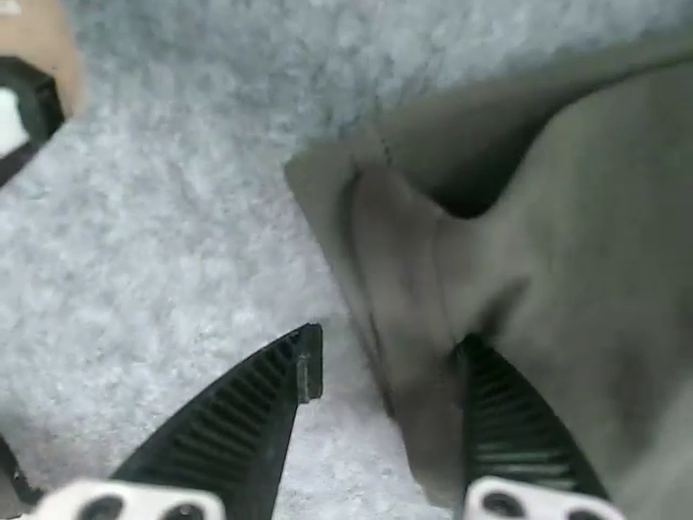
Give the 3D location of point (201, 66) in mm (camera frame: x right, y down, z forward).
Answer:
(-29, -37, 92)

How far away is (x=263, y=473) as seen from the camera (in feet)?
0.292

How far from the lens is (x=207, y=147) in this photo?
10.1 cm

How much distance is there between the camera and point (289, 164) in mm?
102

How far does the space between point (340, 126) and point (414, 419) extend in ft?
0.278

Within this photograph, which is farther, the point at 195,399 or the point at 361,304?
the point at 361,304

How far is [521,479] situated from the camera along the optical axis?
0.080 m

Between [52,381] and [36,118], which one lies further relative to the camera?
[52,381]

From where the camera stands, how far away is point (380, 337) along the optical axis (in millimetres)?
123

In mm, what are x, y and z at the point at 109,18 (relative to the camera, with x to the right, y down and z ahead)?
(-45, -44, 89)

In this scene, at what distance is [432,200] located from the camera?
10.4 cm

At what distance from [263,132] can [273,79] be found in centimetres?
1.1

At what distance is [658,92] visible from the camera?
89 mm

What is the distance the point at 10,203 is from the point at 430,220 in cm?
9.5

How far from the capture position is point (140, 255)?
4.56 inches

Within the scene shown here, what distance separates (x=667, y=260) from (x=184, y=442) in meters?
0.105

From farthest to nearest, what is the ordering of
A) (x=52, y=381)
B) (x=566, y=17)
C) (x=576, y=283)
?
(x=52, y=381)
(x=576, y=283)
(x=566, y=17)

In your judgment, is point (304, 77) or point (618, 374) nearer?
point (304, 77)

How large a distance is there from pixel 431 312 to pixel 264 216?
0.046 meters

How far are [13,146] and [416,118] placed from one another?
81 millimetres

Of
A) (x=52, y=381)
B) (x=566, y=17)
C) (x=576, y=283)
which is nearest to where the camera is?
(x=566, y=17)

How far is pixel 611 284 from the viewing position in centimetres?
11.2

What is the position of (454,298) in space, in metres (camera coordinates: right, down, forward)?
(0.023, 0.009, 0.115)
